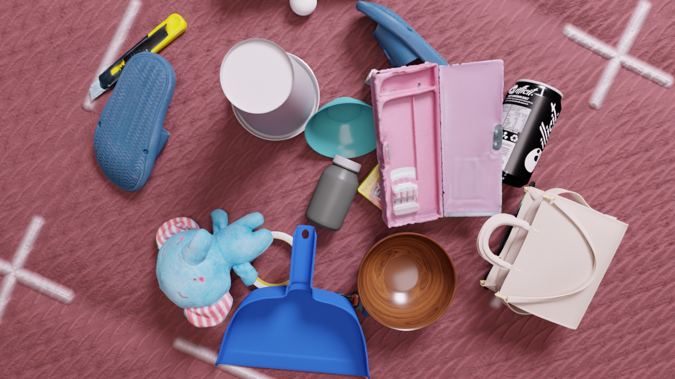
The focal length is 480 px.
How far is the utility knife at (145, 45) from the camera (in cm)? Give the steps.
Edges: (90, 96), (184, 18)
Actual span parallel to the image plane ≈ 18.4 cm
Apparent span = √((184 - 90)² + (96 - 18)²) = 122 px
Depth = focal length · actual span / apparent span = 480 · 18.4 / 122 = 72.4 cm
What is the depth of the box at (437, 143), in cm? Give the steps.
Edges: (434, 62), (434, 220)
Actual span parallel to the image plane ≈ 22.3 cm
Apparent span = 220 - 62 = 158 px
Depth = focal length · actual span / apparent span = 480 · 22.3 / 158 = 67.7 cm
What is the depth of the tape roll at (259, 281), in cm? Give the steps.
Edges: (281, 231), (262, 288)
Actual span parallel to the image plane ≈ 9.4 cm
Apparent span = √((281 - 262)² + (288 - 231)²) = 60 px
Depth = focal length · actual span / apparent span = 480 · 9.4 / 60 = 75.2 cm
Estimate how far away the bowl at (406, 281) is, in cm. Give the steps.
Edges: (357, 281), (456, 281)
Actual span parallel to the image plane ≈ 15.2 cm
Apparent span = 456 - 357 = 99 px
Depth = focal length · actual span / apparent span = 480 · 15.2 / 99 = 73.7 cm
